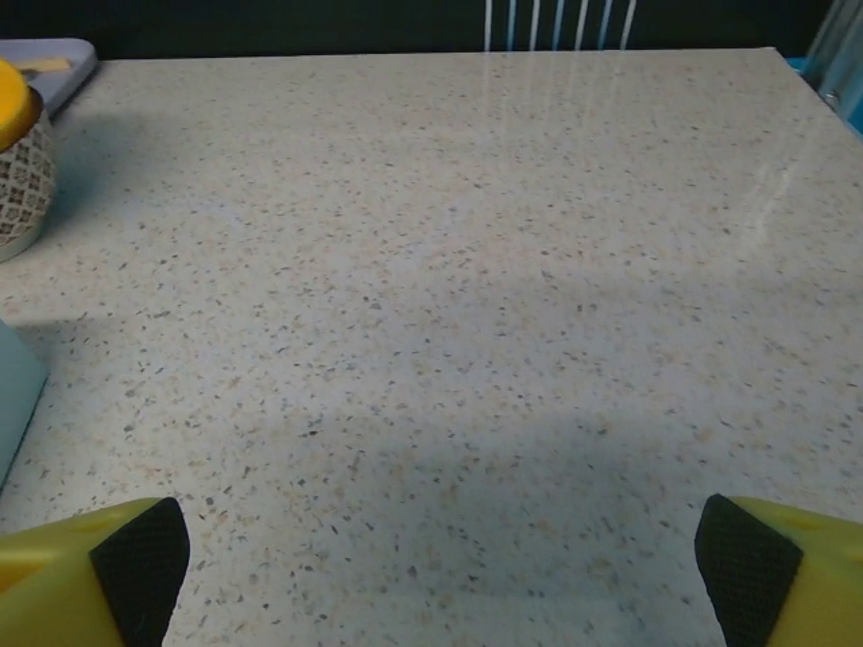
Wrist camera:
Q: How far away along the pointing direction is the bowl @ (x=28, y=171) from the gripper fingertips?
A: 18.6cm
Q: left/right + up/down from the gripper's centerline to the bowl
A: 19.4cm to the left / 2.9cm up
